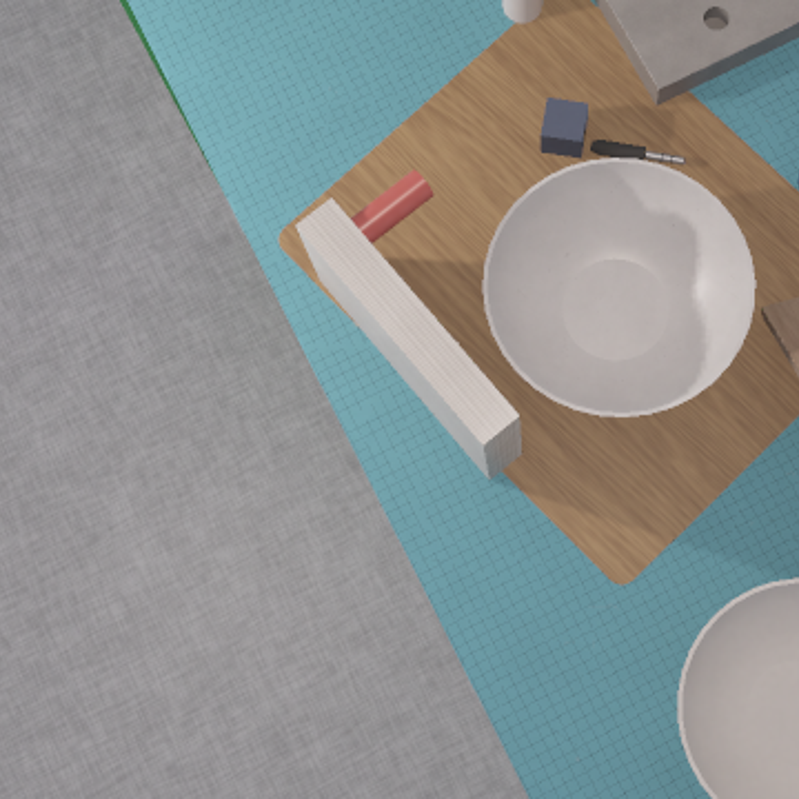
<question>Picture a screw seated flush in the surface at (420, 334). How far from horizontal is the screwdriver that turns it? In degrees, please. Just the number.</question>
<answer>90</answer>
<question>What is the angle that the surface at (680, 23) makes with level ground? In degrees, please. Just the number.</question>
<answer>0</answer>
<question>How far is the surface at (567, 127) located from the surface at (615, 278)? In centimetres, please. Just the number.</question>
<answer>11.5</answer>
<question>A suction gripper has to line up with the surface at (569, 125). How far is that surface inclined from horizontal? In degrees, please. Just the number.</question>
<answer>0</answer>
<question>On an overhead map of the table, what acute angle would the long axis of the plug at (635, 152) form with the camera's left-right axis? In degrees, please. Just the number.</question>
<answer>12</answer>
